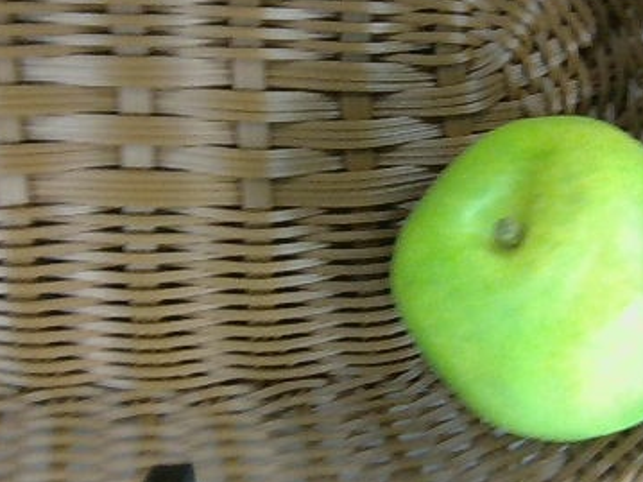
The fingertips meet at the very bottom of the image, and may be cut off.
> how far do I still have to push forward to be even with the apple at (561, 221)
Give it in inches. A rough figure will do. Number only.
2
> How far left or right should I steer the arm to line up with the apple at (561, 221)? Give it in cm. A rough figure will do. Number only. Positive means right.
3
